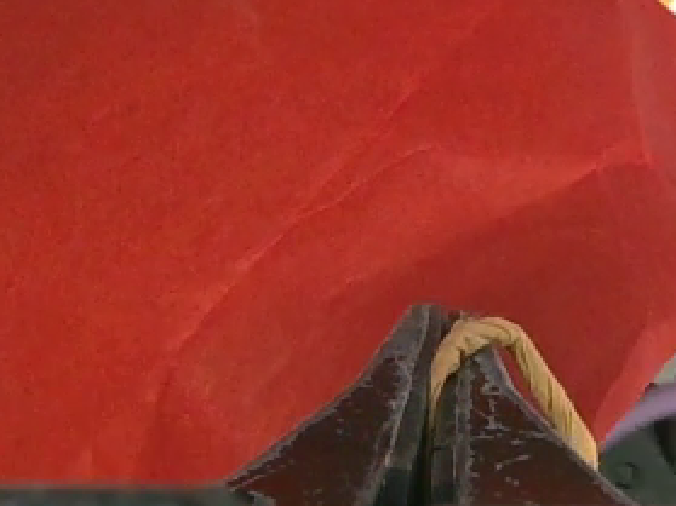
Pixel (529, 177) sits 21.3 centimetres from the camera.
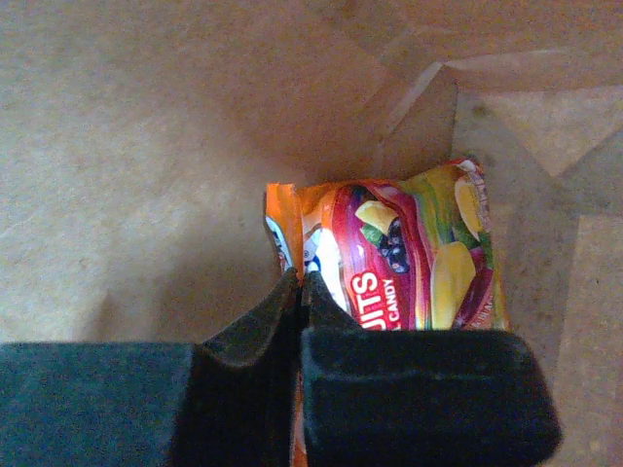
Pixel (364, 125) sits 19.3 centimetres from the camera.
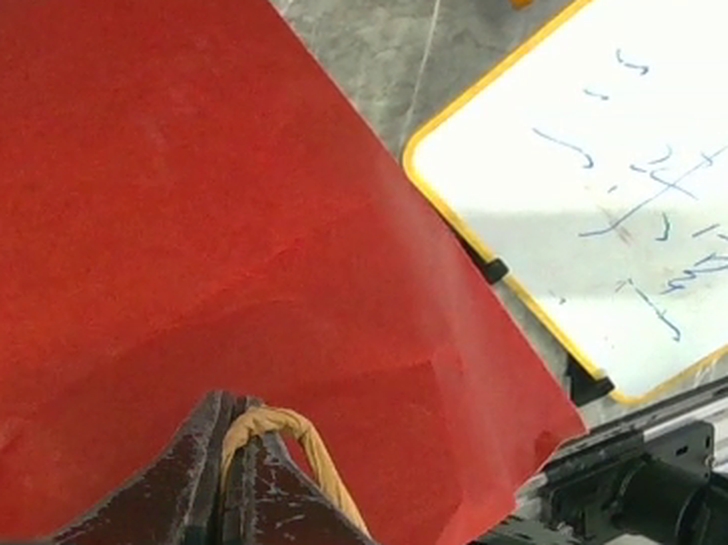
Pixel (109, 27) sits 27.1 centimetres from the camera.
